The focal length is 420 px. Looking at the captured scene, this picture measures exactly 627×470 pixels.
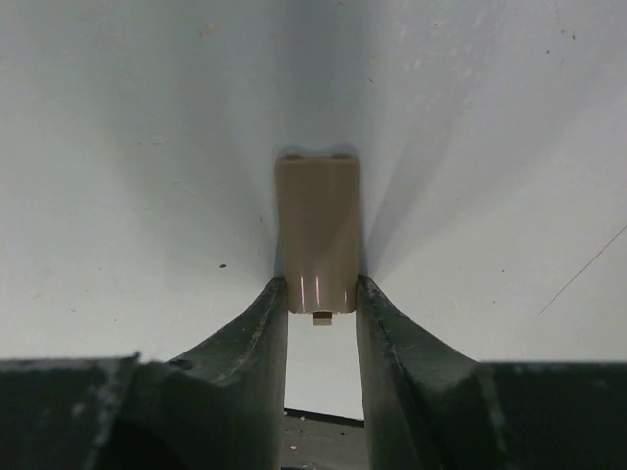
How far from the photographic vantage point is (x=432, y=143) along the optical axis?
0.115 metres

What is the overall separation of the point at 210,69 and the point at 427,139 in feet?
0.196

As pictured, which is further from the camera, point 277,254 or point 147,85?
point 277,254

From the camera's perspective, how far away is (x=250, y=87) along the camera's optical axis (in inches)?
4.22

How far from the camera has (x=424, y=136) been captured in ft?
0.375

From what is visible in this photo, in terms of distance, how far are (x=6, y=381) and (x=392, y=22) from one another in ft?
0.320

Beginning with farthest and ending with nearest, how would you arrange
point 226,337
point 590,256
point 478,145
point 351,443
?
point 351,443
point 590,256
point 478,145
point 226,337

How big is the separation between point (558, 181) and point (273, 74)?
8.7 cm

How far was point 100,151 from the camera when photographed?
12.0cm

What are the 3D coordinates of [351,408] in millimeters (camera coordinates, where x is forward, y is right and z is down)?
(202, 18, 84)

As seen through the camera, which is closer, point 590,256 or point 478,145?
point 478,145

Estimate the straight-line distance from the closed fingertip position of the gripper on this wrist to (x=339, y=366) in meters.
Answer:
0.051

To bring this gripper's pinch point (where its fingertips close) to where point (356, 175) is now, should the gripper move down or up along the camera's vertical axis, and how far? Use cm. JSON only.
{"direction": "up", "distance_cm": 3.4}

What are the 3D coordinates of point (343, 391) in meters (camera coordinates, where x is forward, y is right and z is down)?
(0.193, 0.014, 0.072)

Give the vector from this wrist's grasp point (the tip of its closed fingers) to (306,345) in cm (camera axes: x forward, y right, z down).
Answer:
(2.3, -0.6, 2.7)

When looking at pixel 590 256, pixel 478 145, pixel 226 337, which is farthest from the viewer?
pixel 590 256

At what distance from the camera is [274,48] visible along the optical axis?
0.332 feet

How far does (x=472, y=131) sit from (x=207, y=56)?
7.1cm

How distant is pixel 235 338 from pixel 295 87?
6.3cm

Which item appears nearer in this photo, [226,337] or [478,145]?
[226,337]

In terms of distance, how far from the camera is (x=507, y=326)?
16.2cm

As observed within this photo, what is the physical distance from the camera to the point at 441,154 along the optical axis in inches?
4.62

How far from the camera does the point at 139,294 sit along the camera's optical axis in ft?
0.511

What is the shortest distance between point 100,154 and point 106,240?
33mm

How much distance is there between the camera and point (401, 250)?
0.139 metres

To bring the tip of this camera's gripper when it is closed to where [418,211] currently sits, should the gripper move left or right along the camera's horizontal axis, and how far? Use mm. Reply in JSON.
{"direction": "right", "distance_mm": 29}

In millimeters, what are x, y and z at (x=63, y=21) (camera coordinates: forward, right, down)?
(99, -58, -50)
